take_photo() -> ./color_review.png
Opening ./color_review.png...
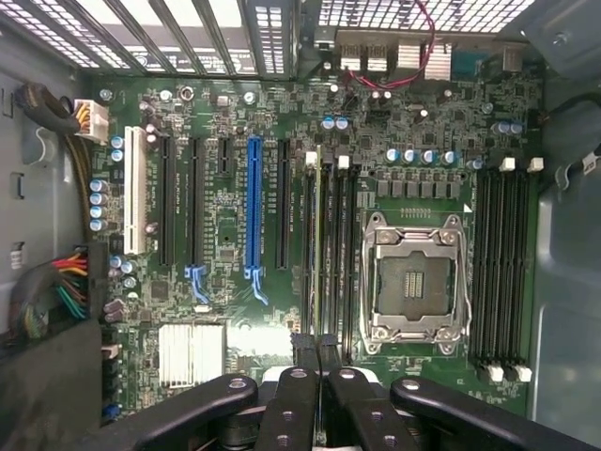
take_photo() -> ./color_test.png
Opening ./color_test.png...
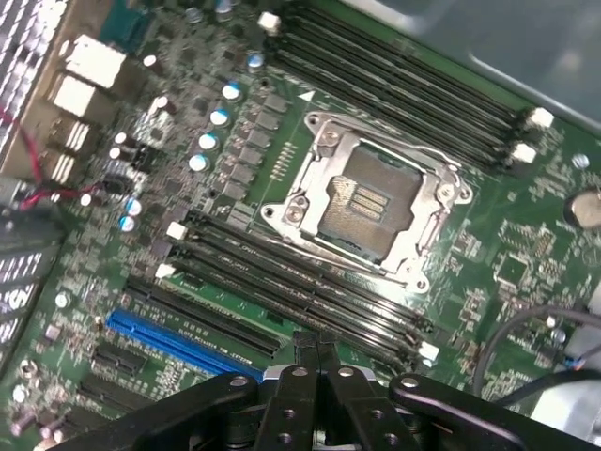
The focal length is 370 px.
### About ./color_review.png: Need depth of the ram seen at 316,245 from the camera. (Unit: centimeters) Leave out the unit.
25.9

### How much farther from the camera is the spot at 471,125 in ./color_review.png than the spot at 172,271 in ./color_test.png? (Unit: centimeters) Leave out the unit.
8.1

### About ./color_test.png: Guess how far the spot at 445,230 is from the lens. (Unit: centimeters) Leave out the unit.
20.9

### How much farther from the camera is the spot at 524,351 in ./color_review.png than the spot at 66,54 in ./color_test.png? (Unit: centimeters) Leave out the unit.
10.6

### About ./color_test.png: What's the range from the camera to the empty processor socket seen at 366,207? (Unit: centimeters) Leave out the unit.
20.4

